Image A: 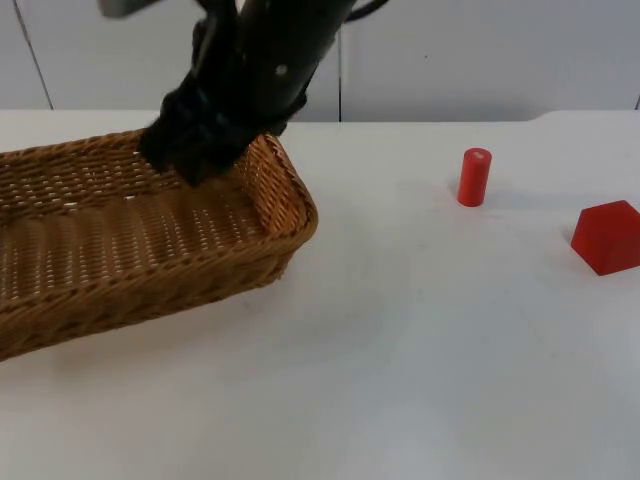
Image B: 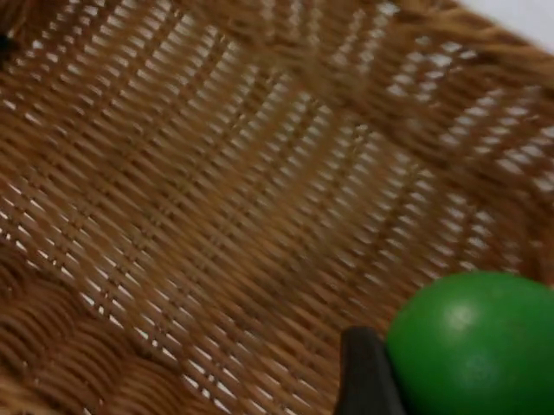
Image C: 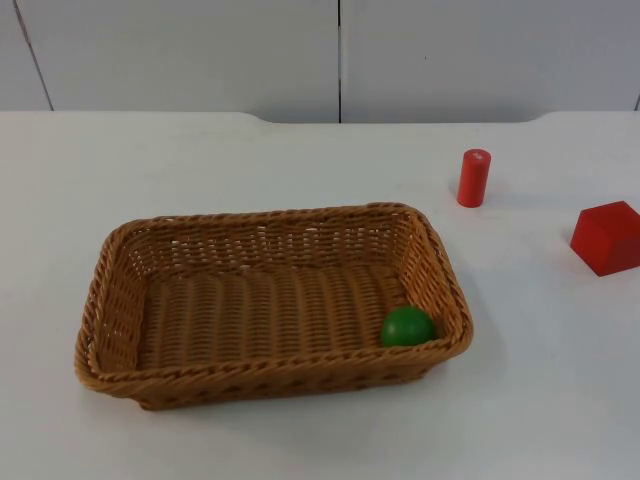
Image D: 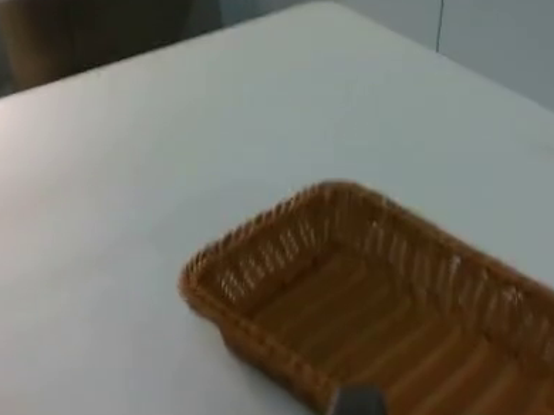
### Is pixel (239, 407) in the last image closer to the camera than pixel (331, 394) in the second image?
no

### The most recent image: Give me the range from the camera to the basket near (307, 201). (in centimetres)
70.2cm

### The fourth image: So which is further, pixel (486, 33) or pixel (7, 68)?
pixel (7, 68)

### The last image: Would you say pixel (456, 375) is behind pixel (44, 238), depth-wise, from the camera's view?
no

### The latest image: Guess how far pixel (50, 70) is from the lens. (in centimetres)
172.8cm

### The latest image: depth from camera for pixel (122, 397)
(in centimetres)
62.1cm

